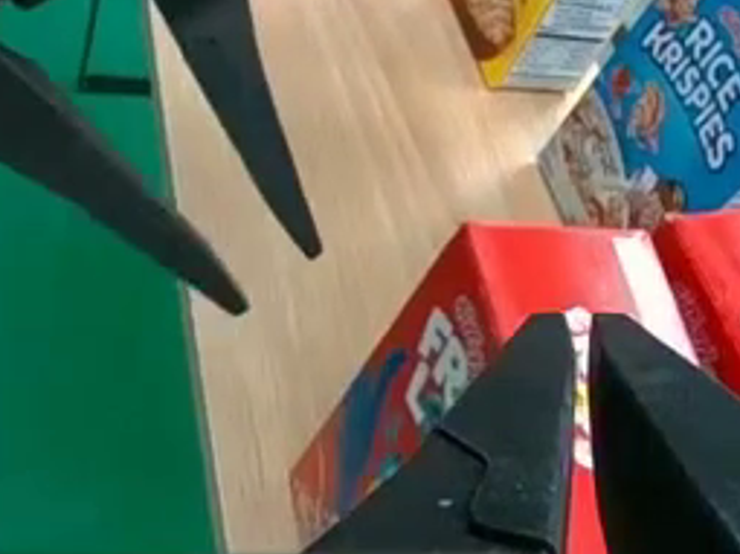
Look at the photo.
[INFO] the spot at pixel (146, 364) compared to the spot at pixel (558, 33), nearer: the spot at pixel (558, 33)
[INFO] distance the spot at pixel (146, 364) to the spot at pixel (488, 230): 0.288 m
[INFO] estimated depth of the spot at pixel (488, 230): 0.172 m
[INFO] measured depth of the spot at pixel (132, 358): 0.430 m
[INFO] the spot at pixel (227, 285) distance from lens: 0.205 m
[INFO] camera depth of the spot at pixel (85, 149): 0.189 m
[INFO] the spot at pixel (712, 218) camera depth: 0.193 m
